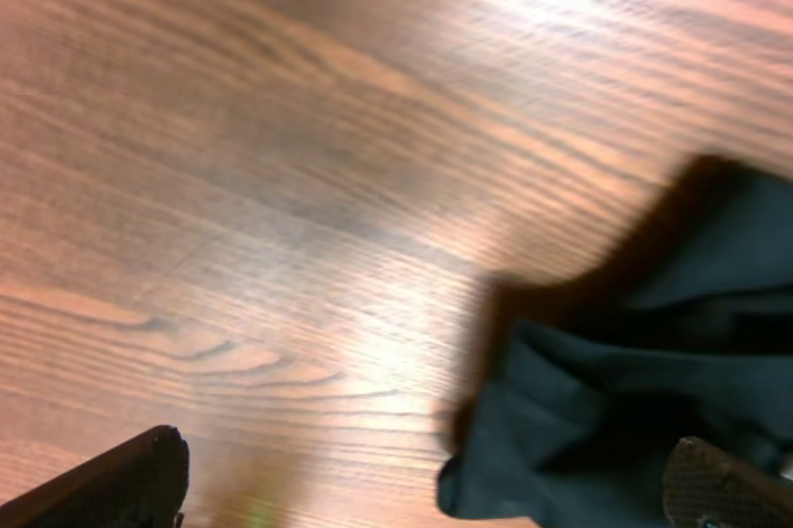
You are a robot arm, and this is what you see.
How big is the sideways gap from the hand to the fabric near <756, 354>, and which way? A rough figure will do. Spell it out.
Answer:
right by sixteen centimetres
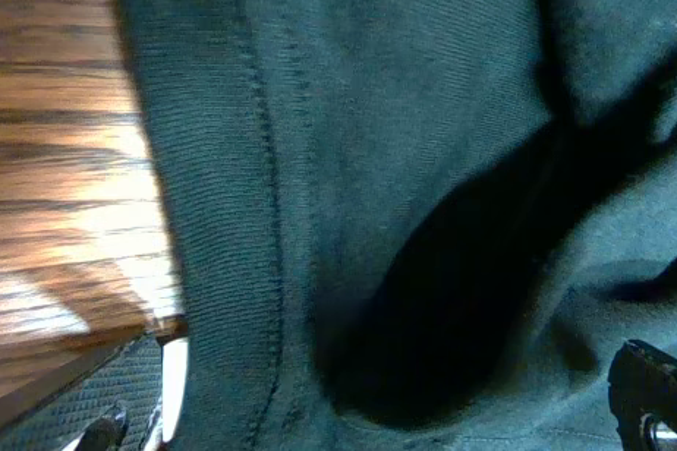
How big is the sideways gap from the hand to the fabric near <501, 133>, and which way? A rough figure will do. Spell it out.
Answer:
right by three centimetres
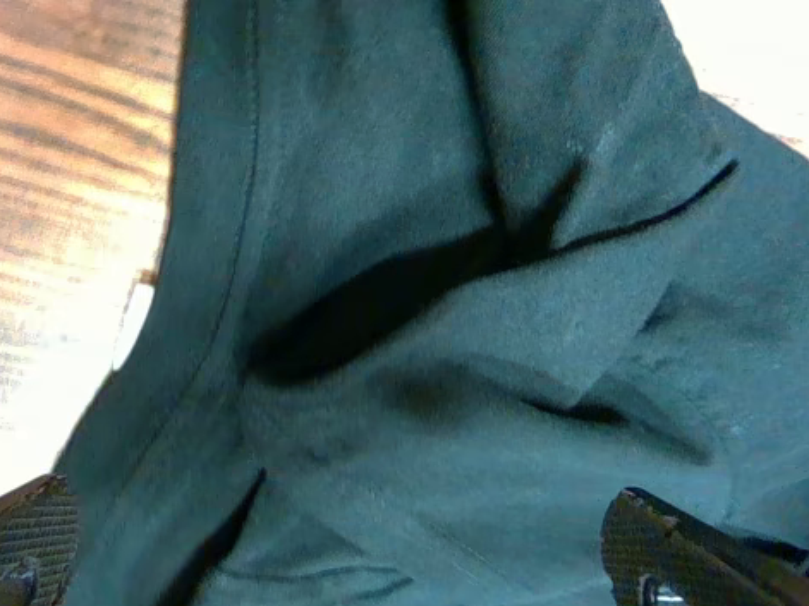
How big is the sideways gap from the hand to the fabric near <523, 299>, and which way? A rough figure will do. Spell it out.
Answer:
right by five centimetres
